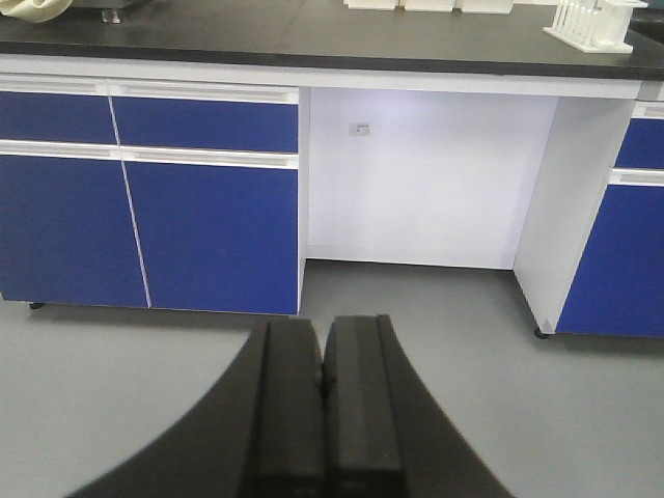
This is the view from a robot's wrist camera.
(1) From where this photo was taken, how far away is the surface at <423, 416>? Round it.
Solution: Around 8 centimetres.
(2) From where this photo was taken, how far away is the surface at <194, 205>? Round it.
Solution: Around 118 centimetres.
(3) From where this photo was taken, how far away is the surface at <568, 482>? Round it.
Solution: Around 103 centimetres.
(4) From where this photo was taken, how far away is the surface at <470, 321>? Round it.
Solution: Around 143 centimetres.
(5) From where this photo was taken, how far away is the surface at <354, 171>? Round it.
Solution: Around 148 centimetres.
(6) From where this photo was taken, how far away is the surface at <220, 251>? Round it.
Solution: Around 124 centimetres.
